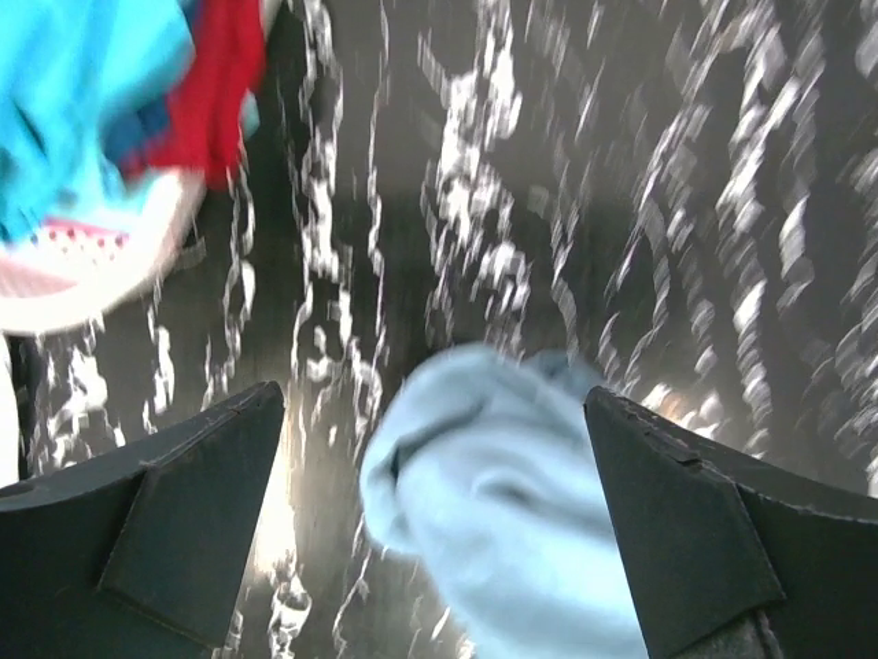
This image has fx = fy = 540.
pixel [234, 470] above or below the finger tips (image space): below
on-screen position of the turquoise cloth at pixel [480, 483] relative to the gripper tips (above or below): below
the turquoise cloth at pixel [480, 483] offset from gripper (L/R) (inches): right: 1
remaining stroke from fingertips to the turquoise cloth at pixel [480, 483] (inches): 2
